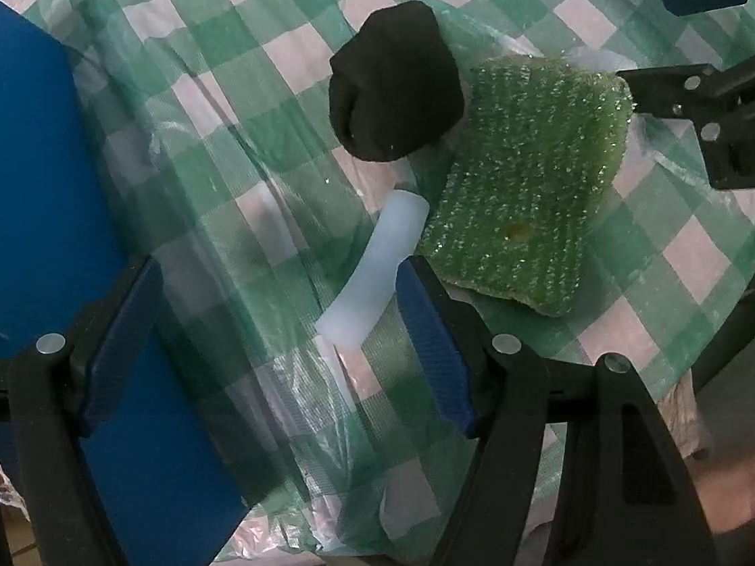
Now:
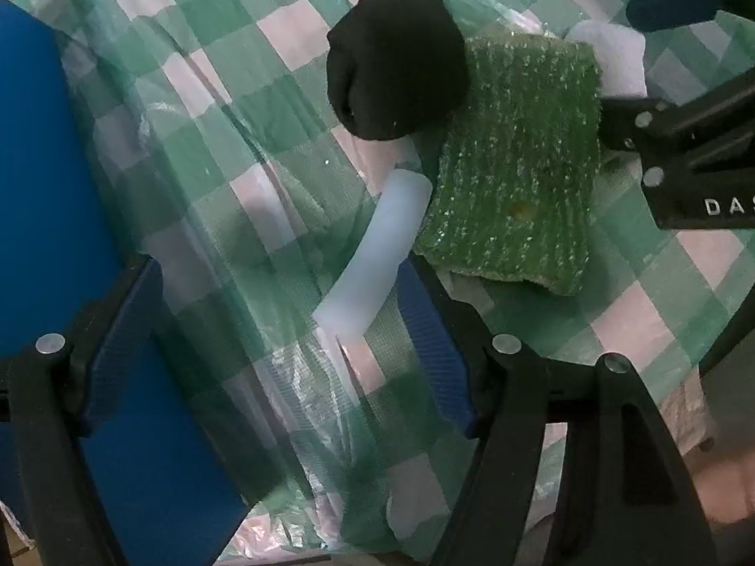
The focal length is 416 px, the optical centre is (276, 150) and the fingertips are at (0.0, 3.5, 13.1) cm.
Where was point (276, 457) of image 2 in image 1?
[277, 460]
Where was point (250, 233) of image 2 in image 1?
[254, 247]
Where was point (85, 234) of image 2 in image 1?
[96, 245]
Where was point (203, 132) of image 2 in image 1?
[211, 151]
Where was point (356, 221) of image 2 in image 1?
[356, 238]
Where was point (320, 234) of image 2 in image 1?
[321, 250]
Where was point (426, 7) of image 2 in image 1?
[423, 35]
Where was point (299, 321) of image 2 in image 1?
[300, 330]
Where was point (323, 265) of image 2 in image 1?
[324, 278]
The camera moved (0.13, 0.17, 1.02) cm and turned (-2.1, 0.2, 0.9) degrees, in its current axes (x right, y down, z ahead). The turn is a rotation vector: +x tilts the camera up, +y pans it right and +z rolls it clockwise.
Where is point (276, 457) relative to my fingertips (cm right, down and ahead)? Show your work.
In image 1: (277, 460)
Lens distortion: too large to triangulate
Depth: about 13.7 cm
Right of the camera: about 0.0 cm
Down from the camera: about 12.6 cm
Offset = (right, down, depth) - fingertips = (0.0, 12.6, 13.7) - (0.0, 3.5, 13.1) = (0.0, 9.1, 0.6) cm
Is that point where the fingertips would close? no
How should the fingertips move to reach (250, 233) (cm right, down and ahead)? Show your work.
In image 1: (254, 247)
Lens distortion: small
With the camera's turn undone = (254, 247) rotated by (2.1, -0.2, -0.9) degrees = (254, 231)
Parallax in x = 254 - 250 = 4 px, too small to triangulate
Depth: about 16.3 cm
Right of the camera = (x - centre x) * depth / focal length = (250 - 276) * 16.3 / 416 = -1.0 cm
Down from the camera = (y - centre y) * depth / focal length = (233 - 150) * 16.3 / 416 = 3.3 cm
Offset = (right, down, depth) - fingertips = (-1.0, 3.3, 16.3) - (0.0, 3.5, 13.1) = (-1.0, -0.2, 3.2) cm
Is that point where the fingertips would close? no
